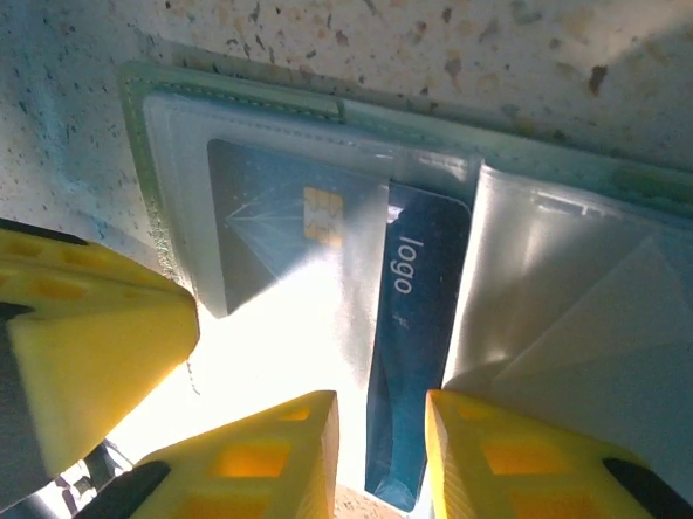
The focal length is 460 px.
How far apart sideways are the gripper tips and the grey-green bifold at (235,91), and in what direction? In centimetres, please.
Left: 3.0 cm.
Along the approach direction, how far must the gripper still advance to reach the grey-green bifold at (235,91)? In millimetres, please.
29 mm.
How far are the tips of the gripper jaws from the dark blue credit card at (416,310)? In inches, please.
0.9 in.
